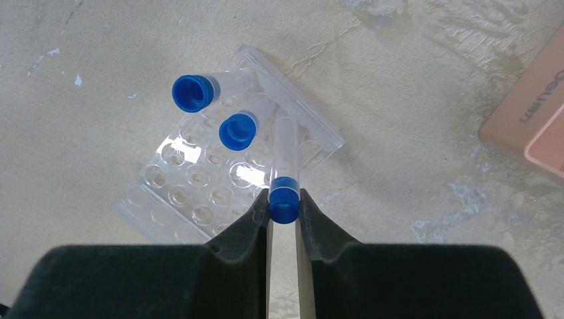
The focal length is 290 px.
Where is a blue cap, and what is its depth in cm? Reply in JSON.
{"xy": [193, 88], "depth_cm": 11.2}
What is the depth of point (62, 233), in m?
0.232
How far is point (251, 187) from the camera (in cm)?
20.9
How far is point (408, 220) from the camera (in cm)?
21.1
